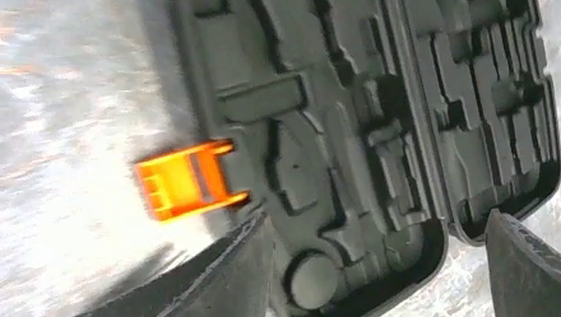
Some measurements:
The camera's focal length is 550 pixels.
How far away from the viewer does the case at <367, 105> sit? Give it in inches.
15.1
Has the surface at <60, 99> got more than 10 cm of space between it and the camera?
yes
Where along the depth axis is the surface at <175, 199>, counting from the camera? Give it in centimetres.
32.0
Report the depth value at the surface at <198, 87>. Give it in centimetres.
30.0
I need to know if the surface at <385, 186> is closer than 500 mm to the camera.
yes
